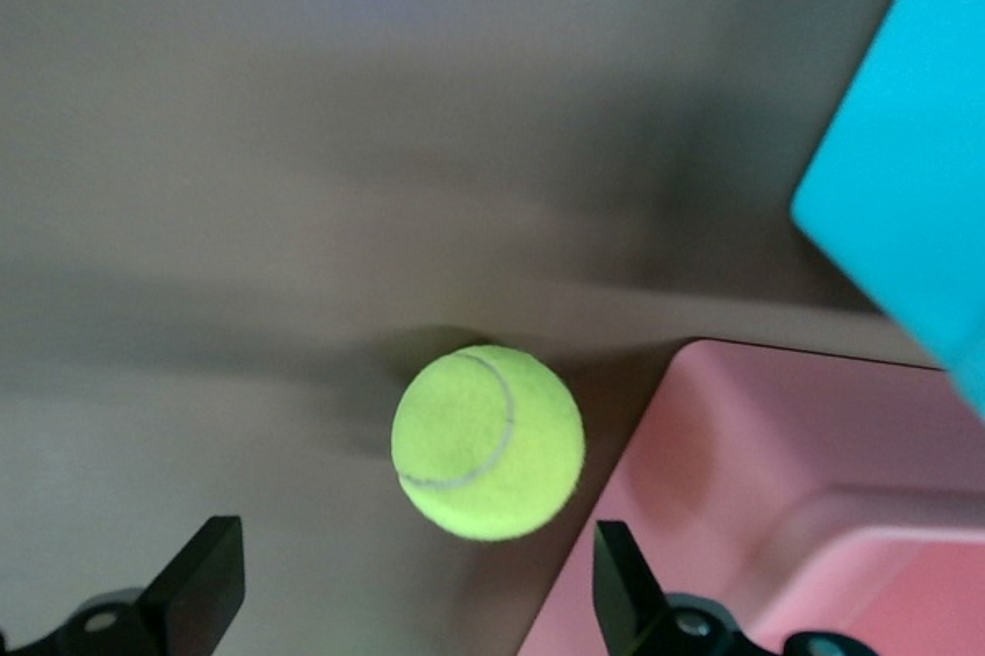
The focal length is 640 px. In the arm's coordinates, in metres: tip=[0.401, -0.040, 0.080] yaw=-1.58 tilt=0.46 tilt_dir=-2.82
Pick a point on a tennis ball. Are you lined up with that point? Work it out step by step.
Tennis ball: at (488, 442)
Spot straight below the gripper: (403, 398)
Error right in the image ≈ 0.024 m
Error up in the image ≈ -0.002 m
Image right, in the arm's axes = (cos(yaw), sin(yaw)) = (cos(-1.58), sin(-1.58)) = (-0.009, -1.000)
Image up, in the arm's axes = (-sin(yaw), cos(yaw)) = (1.000, -0.009)
Move = error right × image right + error up × image up = 0.024 × (-0.009, -1.000) + (-0.002) × (1.000, -0.009) = (-0.002, -0.024) m
New position = tip + move = (0.401, -0.040) + (-0.002, -0.024) = (0.399, -0.064) m
Length of the move = √((-0.002)² + (-0.024)²) = 0.024 m
Lined up (within 0.02 m)? 0.024 ≥ 0.02, so no
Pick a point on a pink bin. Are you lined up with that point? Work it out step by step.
Pink bin: at (797, 488)
Spot straight below the gripper: (403, 398)
Error right in the image ≈ 0.110 m
Error up in the image ≈ -0.006 m
Image right, in the arm's axes = (cos(yaw), sin(yaw)) = (cos(-1.58), sin(-1.58)) = (-0.009, -1.000)
Image up, in the arm's axes = (-sin(yaw), cos(yaw)) = (1.000, -0.009)
Move = error right × image right + error up × image up = 0.110 × (-0.009, -1.000) + (-0.006) × (1.000, -0.009) = (-0.007, -0.110) m
New position = tip + move = (0.401, -0.040) + (-0.007, -0.110) = (0.394, -0.150) m
Length of the move = √((-0.007)² + (-0.110)²) = 0.110 m
Lined up (within 0.02 m)? 0.110 ≥ 0.02, so no
